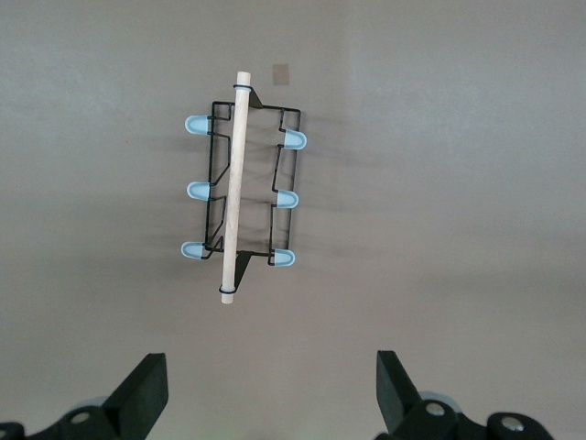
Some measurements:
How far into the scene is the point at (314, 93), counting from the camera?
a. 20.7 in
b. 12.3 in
a. 20.7 in
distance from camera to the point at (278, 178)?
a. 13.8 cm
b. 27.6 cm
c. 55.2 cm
c. 55.2 cm
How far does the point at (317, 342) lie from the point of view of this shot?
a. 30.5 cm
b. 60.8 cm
b. 60.8 cm
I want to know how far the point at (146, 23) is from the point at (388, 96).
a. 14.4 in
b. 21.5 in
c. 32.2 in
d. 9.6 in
a. 14.4 in
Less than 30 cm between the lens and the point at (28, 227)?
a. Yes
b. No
b. No
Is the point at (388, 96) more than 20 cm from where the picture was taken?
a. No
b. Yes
b. Yes
